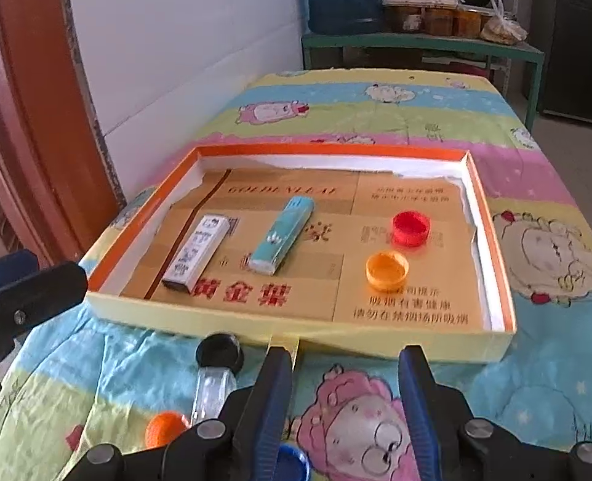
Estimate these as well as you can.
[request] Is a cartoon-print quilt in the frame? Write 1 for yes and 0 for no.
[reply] 1
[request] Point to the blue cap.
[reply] column 290, row 473
